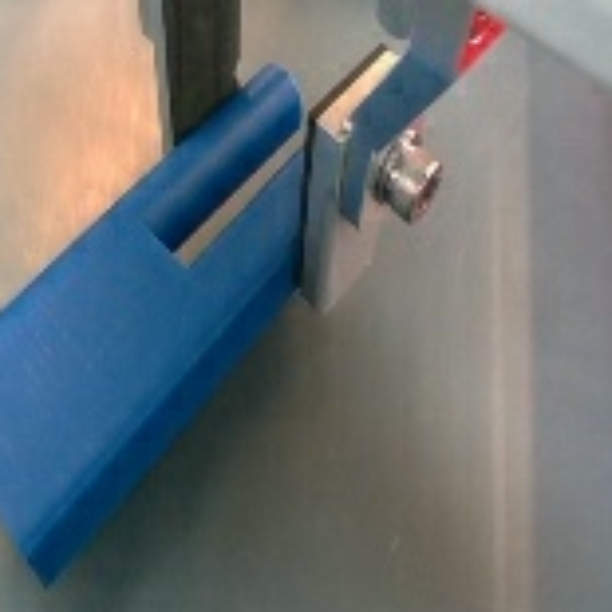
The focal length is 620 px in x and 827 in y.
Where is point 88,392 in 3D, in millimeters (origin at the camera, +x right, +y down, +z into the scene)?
(-42, 13, 116)

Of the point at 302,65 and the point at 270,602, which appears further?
the point at 302,65

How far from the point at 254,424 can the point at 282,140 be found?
0.06 m

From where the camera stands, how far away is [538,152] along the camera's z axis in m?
0.20

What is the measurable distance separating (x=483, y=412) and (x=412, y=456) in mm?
20

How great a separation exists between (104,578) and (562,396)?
0.370 feet

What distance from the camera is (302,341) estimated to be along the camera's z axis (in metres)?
0.16

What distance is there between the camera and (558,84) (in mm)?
213

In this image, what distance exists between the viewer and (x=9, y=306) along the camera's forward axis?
123mm

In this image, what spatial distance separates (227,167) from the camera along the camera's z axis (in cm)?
15.4

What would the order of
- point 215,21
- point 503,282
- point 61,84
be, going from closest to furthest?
point 215,21 < point 503,282 < point 61,84

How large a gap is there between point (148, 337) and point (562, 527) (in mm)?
96

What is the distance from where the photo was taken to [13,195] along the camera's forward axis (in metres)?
0.17

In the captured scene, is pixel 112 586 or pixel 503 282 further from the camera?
pixel 503 282

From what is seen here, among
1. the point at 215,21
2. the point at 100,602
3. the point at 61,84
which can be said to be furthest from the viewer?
the point at 61,84

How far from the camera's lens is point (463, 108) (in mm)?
204

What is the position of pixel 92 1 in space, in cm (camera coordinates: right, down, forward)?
(-7.8, -8.4, 21.8)

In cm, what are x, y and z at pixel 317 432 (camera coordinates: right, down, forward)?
(0.3, 2.3, 14.8)

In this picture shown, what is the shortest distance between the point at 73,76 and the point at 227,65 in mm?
73

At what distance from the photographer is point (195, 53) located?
0.15 meters

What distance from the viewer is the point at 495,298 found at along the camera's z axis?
0.17m

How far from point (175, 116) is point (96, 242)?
0.03 m

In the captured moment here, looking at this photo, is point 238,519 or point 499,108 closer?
point 238,519
